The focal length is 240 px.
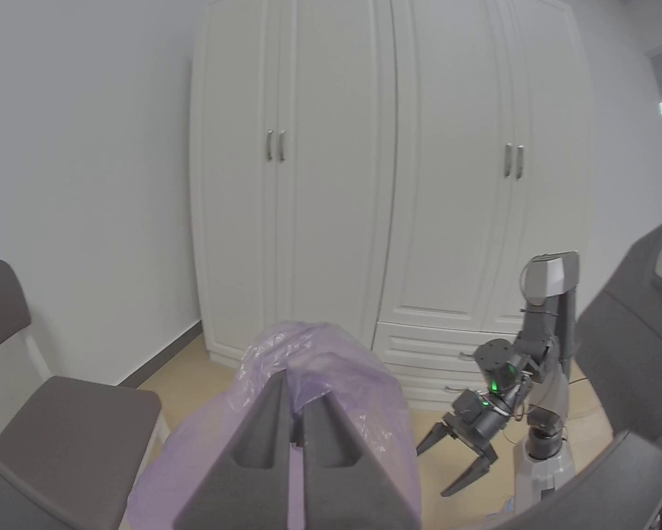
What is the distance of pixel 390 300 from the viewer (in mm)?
865

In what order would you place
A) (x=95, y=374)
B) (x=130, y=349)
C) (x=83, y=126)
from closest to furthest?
(x=83, y=126)
(x=95, y=374)
(x=130, y=349)

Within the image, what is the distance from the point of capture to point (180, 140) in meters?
0.971

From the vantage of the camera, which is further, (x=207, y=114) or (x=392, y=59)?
(x=207, y=114)

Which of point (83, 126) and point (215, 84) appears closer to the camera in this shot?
point (83, 126)

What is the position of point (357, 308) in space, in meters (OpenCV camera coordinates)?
(0.099, 0.159, 0.895)

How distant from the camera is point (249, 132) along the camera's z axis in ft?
2.488

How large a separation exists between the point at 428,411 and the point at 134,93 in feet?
6.230

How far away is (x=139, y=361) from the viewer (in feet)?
2.857

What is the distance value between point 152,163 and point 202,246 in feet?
1.516

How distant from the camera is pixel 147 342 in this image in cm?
92.7

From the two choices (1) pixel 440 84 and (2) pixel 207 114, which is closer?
(1) pixel 440 84

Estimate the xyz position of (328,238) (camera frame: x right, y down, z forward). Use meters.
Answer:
(-0.007, -0.093, 0.835)

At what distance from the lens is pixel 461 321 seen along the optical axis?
0.840m

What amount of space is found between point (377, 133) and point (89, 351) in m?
1.321

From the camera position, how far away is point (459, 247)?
76.6 centimetres

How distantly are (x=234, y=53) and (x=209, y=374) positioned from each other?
1.472 m

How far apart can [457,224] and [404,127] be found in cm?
35.1

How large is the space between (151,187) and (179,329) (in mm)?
788

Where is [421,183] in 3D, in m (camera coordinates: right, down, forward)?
(0.294, -0.253, 0.727)

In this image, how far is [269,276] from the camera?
3.015 ft

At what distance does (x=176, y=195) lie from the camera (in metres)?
1.021

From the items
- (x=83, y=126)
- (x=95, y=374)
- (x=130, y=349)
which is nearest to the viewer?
(x=83, y=126)
